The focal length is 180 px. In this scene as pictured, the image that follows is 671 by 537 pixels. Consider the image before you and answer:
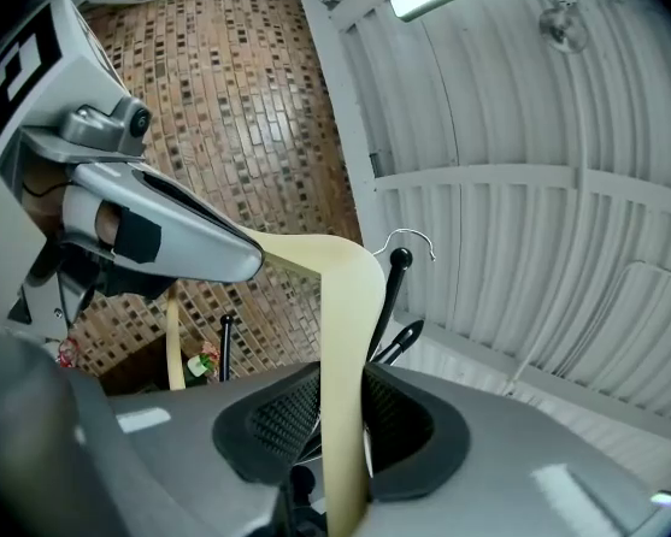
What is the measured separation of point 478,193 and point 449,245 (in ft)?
1.443

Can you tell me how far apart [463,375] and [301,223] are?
2.258 meters

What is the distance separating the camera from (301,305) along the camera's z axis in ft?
4.029

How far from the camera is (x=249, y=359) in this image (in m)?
1.075

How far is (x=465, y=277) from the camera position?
1.234 m

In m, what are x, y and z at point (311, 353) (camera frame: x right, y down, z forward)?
(-0.197, 0.675, 1.362)

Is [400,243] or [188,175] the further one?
[400,243]

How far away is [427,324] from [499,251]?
107.0cm

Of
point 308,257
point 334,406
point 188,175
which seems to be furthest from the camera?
point 188,175

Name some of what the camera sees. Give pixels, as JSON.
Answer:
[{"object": "hook", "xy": [405, 229]}]

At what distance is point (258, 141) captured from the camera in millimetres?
846

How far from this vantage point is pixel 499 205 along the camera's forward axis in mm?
848

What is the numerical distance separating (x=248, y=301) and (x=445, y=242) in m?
1.438

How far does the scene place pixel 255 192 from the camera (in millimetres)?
912

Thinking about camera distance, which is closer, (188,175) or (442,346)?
(188,175)

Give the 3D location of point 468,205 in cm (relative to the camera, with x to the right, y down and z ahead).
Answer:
(87.7, -43.3, 101.6)

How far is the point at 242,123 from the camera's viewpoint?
77.1 centimetres

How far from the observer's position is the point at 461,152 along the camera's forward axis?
892 mm
